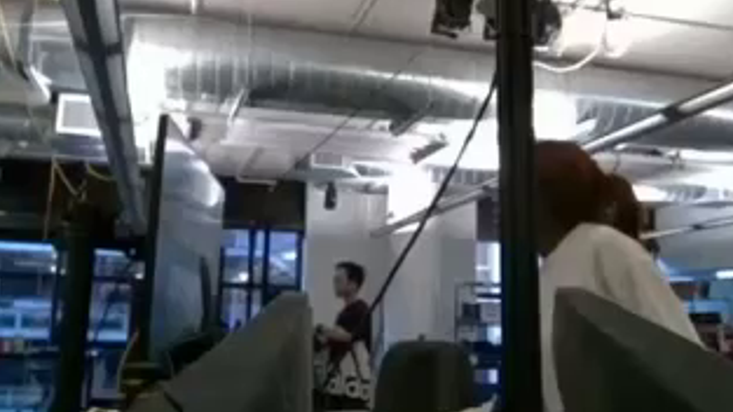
depth at pixel (183, 43) (feet) ... 13
pixel (439, 15) z-depth (feet) ... 13
farther of pixel (263, 167) and pixel (649, 90) ... pixel (263, 167)
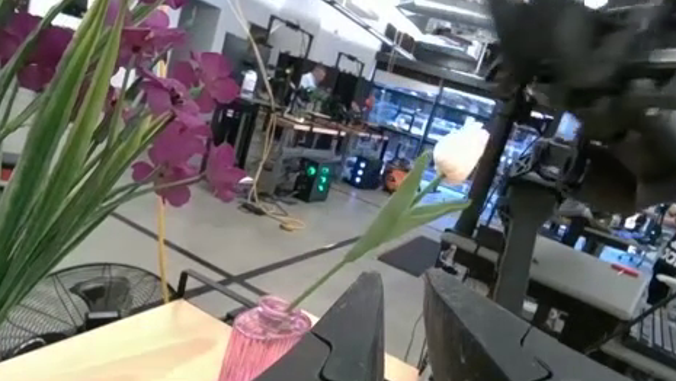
depth at pixel (256, 329) (feet) ... 1
pixel (413, 57) z-depth (feet) ... 17
farther of pixel (291, 214) and pixel (471, 358) ... pixel (291, 214)
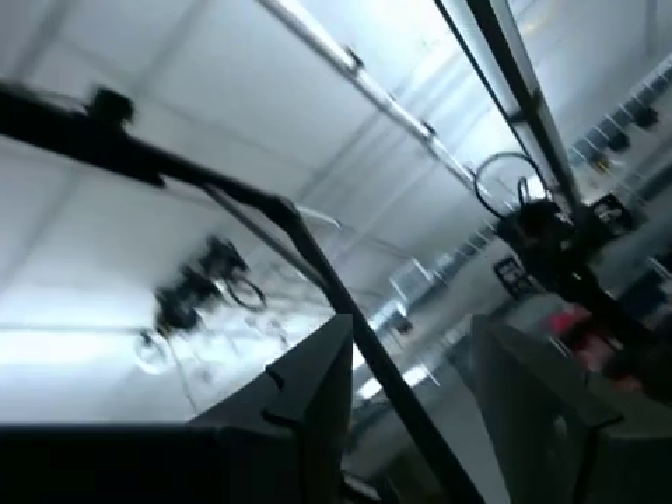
depth at pixel (179, 387) (feet) ... 14
pixel (311, 209) z-depth (feet) ... 11
farther of pixel (94, 112) and pixel (214, 336) ... pixel (214, 336)
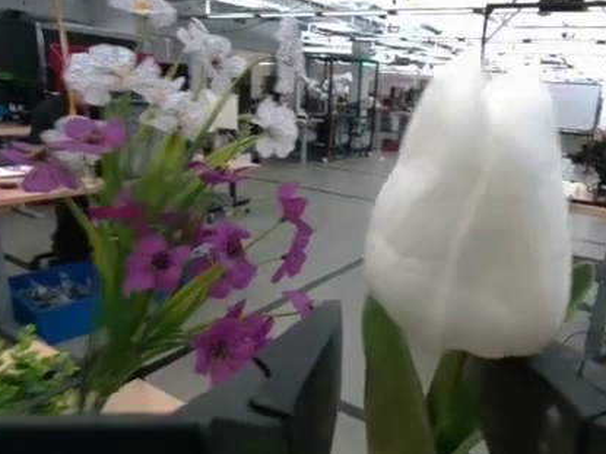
depth at pixel (164, 151) (feet) ... 1
pixel (357, 162) z-depth (feet) ... 18
farther of pixel (183, 183) and pixel (27, 247) ... pixel (27, 247)
